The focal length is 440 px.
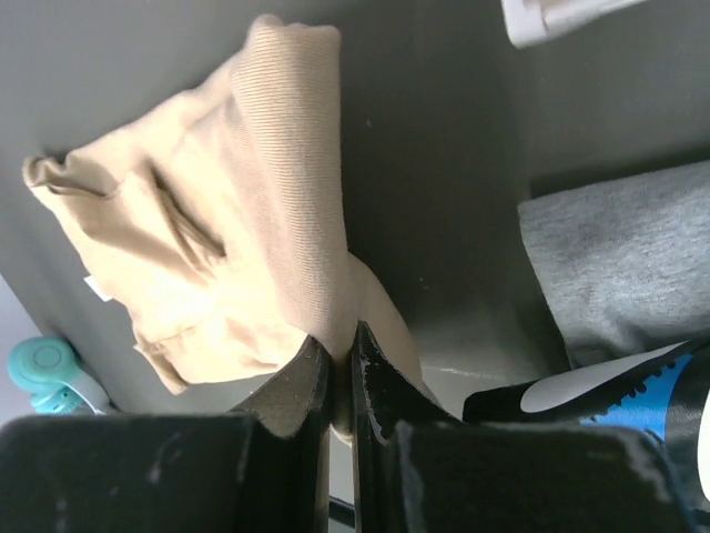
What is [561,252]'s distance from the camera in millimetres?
158

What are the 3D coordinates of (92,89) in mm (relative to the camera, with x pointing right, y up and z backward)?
(-190, 131, -311)

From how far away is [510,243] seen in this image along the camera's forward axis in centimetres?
19.4

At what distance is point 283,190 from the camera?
112 mm

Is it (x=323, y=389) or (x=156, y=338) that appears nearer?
(x=323, y=389)

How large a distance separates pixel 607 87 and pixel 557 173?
34mm

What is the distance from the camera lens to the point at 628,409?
14.5cm

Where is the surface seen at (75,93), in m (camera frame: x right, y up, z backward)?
(-0.211, 0.133, -0.325)

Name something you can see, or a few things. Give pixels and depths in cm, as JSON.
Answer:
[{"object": "tan t-shirt", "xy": [222, 221], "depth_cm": 27.4}]

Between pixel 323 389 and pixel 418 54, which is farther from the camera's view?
pixel 418 54

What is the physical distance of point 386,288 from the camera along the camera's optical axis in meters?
0.25

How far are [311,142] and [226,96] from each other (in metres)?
0.15

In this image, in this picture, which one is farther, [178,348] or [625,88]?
[178,348]

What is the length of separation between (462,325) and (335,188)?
0.14 m

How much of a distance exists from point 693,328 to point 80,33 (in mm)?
376

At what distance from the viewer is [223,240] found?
28.4 cm

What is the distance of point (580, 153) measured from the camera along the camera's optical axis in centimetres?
16.1

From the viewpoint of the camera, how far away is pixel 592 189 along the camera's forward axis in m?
0.15
